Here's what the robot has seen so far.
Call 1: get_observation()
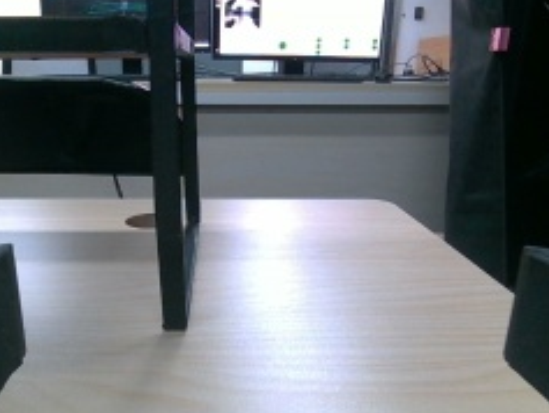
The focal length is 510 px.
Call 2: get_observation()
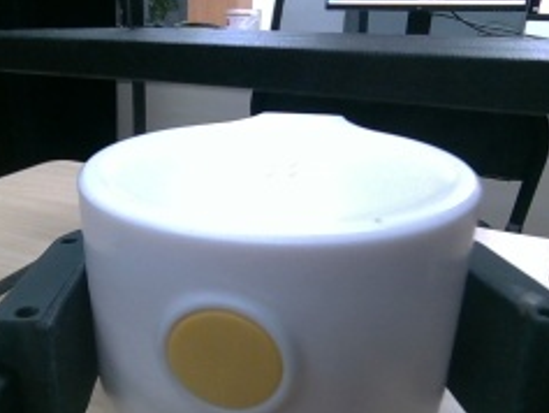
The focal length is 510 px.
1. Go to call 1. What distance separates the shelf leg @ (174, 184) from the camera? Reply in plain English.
That's 0.200 m.
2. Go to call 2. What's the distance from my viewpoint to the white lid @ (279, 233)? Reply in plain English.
It's about 0.056 m away.
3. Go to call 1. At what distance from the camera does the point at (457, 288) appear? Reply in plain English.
Depth: 0.293 m.
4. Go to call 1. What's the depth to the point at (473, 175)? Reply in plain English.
1.309 m.
